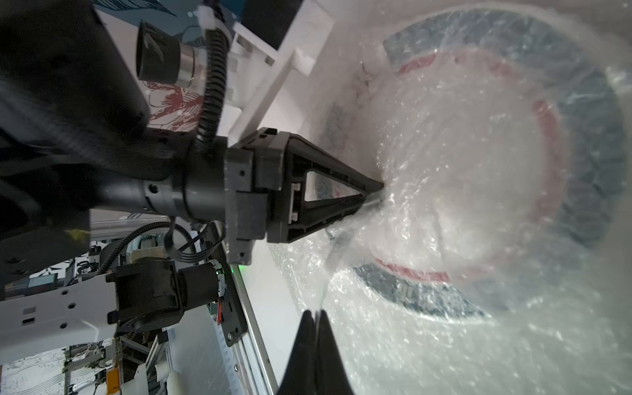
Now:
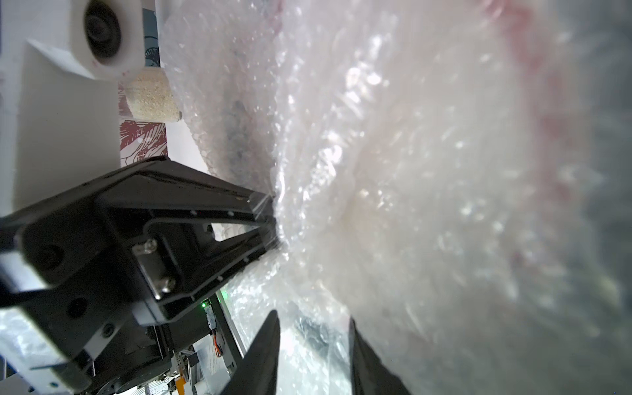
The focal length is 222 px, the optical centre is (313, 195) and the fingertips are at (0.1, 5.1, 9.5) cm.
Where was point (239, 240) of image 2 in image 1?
[335, 201]
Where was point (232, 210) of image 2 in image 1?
[351, 177]
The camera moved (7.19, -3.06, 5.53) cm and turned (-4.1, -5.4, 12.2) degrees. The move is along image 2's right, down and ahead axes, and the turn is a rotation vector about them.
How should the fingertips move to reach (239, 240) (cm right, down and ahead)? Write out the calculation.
Same point in image 1: (335, 201)
Lens distortion: small
Corrected for the turn = (335, 201) rotated by (4.1, 5.4, -12.2) degrees = (355, 178)
Disparity in x = 355 - 239 = 116 px
Pixels from centre = 355 - 313 = 42 px
Depth = (focal length * move right - pixels from centre * move ahead) / disparity = (222 * 7.19 - 42 * 5.53) / 116 = (1596.18 - 232.26) / 116 = 1363.92 / 116 = 11.8 cm
Right of the camera: about -3.9 cm
Down from the camera: about 2.2 cm
From the fingertips = (right, down, depth) - fingertips = (-3.9, 2.2, 11.8) - (0.1, 5.1, 9.5) = (-4.0, -2.9, 2.3) cm
Would closing now pinch that exact spot? no
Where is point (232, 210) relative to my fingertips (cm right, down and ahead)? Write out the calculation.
Same point in image 1: (351, 177)
Lens distortion: small
Corrected for the turn = (351, 177) rotated by (4.1, 5.4, -12.2) degrees = (367, 150)
Disparity in x = 367 - 232 = 135 px
Pixels from centre = 367 - 313 = 54 px
Depth = (focal length * move right - pixels from centre * move ahead) / disparity = (222 * 7.19 - 54 * 5.53) / 135 = (1596.18 - 298.62) / 135 = 1297.56 / 135 = 9.6 cm
Right of the camera = (x - centre x) * depth / focal length = (232 - 313) * 9.6 / 222 = -3.5 cm
Down from the camera = (y - centre y) * depth / focal length = (210 - 195) * 9.6 / 222 = 0.6 cm
From the fingertips = (right, down, depth) - fingertips = (-3.5, 0.6, 9.6) - (0.1, 5.1, 9.5) = (-3.6, -4.5, 0.1) cm
Would closing now pinch that exact spot? no
